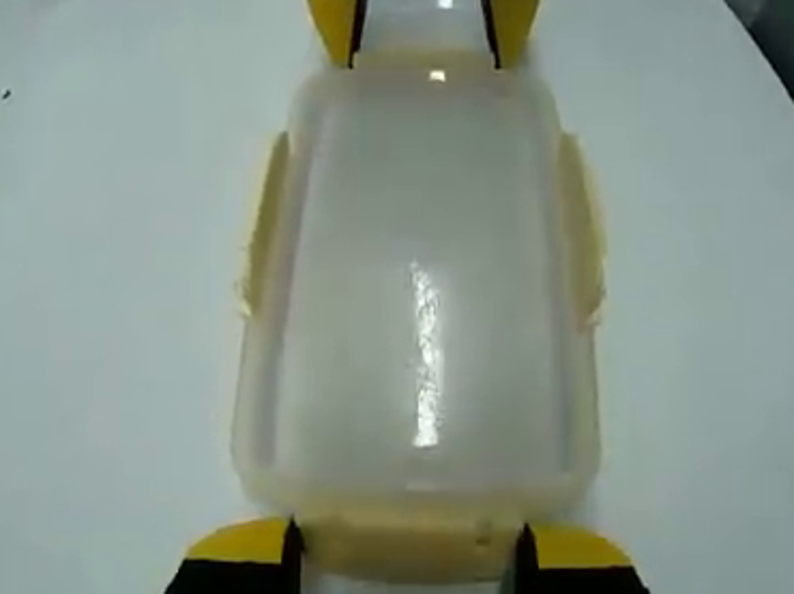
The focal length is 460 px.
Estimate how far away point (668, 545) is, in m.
0.115
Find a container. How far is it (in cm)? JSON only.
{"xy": [415, 417], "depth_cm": 13.4}
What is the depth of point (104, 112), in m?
0.201
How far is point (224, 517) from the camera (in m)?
0.126
